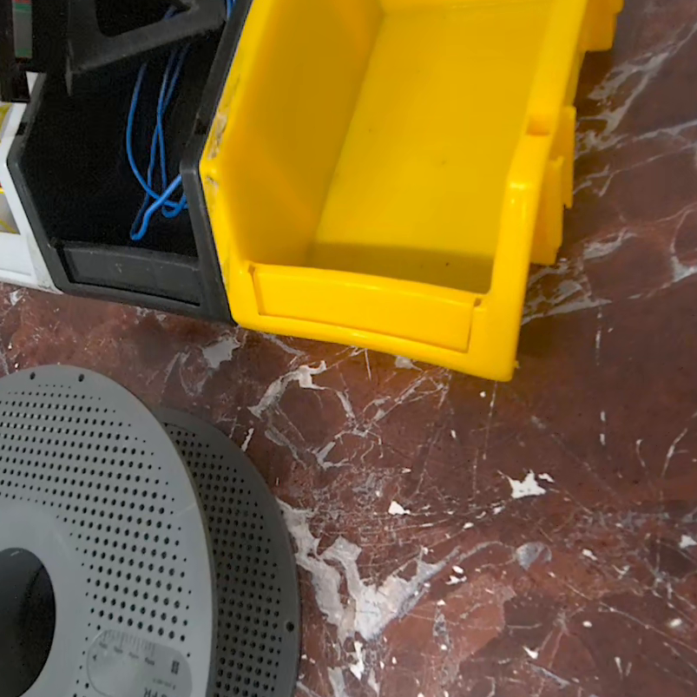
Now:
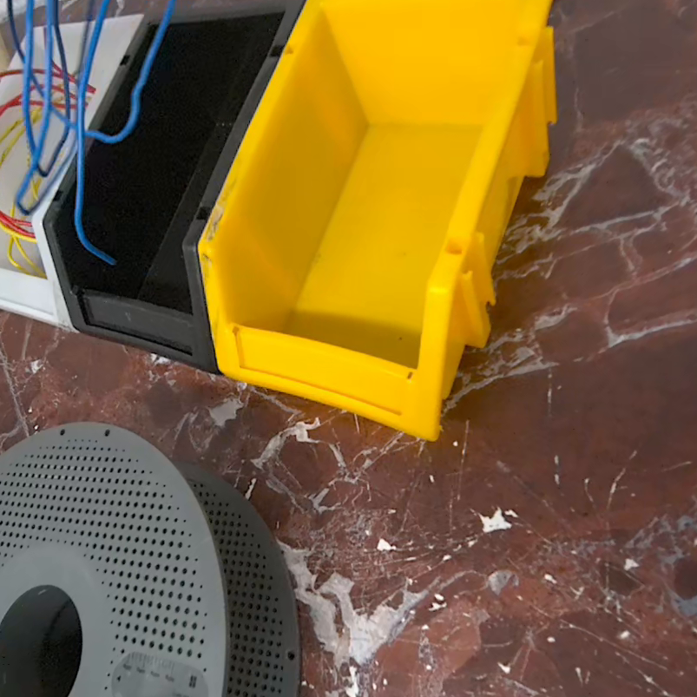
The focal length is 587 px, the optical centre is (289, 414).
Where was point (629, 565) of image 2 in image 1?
[686, 543]
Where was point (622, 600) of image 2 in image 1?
[675, 582]
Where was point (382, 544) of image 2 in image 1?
[394, 507]
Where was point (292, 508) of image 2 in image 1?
[293, 462]
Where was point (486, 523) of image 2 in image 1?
[516, 488]
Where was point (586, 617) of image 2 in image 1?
[630, 600]
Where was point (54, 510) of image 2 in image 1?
[24, 465]
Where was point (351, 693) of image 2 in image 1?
[355, 670]
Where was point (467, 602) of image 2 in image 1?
[490, 577]
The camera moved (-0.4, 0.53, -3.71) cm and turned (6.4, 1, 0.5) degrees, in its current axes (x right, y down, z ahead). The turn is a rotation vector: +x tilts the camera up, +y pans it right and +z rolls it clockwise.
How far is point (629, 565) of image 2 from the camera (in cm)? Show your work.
Match in image 1: (686, 543)
Lens distortion: small, but non-square pixels can throw off triangulation
Estimated depth ≈ 22.7 cm
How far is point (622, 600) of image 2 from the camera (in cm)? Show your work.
Match in image 1: (675, 582)
Lens distortion: small, but non-square pixels can throw off triangulation
Estimated depth ≈ 22.5 cm
